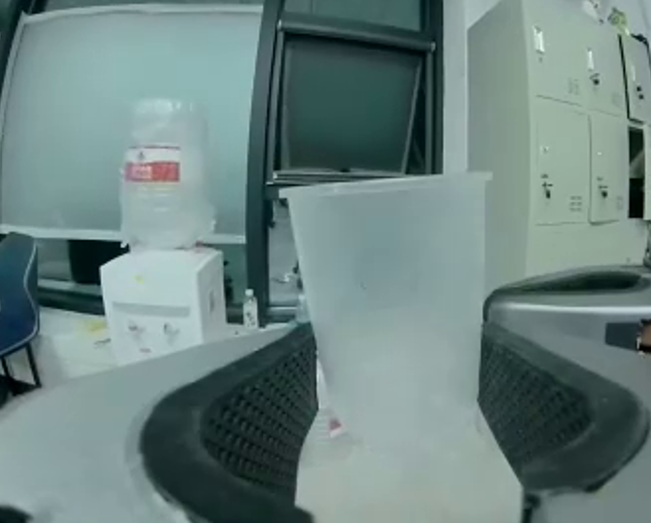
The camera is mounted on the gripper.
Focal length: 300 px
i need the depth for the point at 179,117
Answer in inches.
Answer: 31.4 in.
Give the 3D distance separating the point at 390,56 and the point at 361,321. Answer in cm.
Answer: 178.7 cm.
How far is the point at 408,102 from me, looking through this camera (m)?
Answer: 1.514 m.
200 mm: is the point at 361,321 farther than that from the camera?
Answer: No.
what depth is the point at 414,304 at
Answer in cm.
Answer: 8.3 cm.
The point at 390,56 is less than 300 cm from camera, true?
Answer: Yes.
